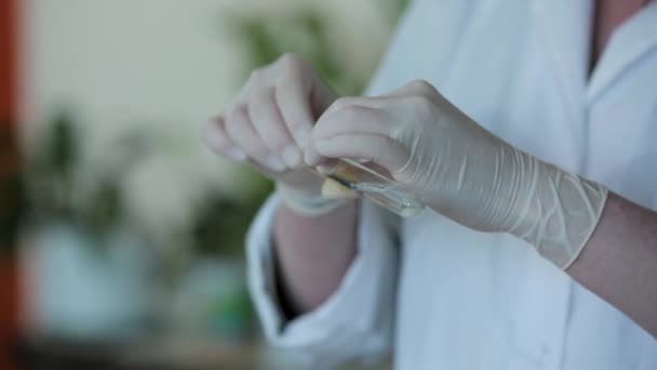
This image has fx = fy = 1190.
**Of the small tube and the spot at (314, 300), which lies nearer to the camera?**
the small tube

**The spot at (582, 261) vs the spot at (501, 307), which is nearer the lens?**
the spot at (582, 261)

**Estimate the camera's range to the white rubber glove at (463, 168).**
approximately 73 centimeters

